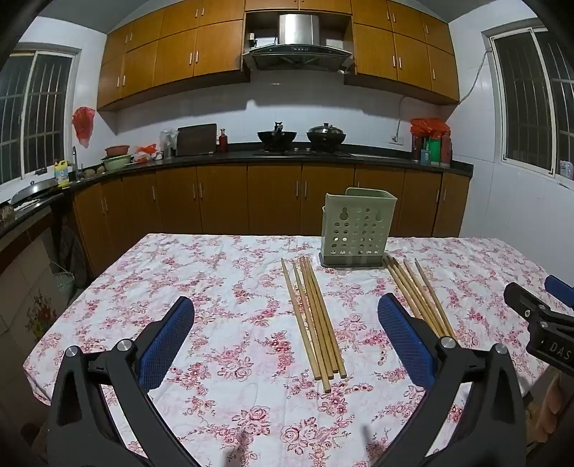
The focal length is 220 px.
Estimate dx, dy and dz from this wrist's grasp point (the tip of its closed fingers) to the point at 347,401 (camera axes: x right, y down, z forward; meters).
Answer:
(0.064, 0.138, 0.043)

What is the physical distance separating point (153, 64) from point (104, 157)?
1.090 m

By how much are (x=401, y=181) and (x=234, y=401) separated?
172.1 cm

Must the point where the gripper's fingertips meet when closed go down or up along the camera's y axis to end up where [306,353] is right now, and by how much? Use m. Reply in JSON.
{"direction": "down", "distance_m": 0.110}

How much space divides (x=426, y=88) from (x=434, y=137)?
1.602ft

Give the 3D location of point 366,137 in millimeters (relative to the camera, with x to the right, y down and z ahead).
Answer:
(778, -931, 1904)

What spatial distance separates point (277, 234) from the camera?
1680mm

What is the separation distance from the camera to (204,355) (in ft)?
0.742

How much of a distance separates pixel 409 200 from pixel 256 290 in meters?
1.620

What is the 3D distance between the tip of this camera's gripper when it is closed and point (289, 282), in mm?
249

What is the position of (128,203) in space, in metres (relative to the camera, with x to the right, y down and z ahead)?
(-1.391, -0.259, 1.577)

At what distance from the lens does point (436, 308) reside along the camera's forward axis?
0.293m

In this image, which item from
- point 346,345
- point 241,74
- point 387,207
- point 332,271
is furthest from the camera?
point 241,74

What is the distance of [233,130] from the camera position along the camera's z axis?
189.7cm

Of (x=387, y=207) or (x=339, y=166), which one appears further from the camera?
(x=339, y=166)

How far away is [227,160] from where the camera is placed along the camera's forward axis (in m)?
1.463

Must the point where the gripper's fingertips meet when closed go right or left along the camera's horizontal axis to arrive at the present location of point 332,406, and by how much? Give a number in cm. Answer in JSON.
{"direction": "right", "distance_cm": 4.6}

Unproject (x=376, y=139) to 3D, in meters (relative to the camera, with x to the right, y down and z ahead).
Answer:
(0.879, -0.917, 1.908)

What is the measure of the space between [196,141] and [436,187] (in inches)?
86.48

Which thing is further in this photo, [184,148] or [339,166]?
[184,148]

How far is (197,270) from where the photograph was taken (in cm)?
40.4

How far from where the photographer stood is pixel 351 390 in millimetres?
186

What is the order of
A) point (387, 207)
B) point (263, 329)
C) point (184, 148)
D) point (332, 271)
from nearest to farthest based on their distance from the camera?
point (263, 329) → point (387, 207) → point (332, 271) → point (184, 148)

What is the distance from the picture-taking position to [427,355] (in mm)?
60

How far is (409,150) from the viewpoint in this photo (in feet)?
6.321

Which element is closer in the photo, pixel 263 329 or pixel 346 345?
pixel 346 345

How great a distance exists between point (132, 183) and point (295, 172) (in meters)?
1.356
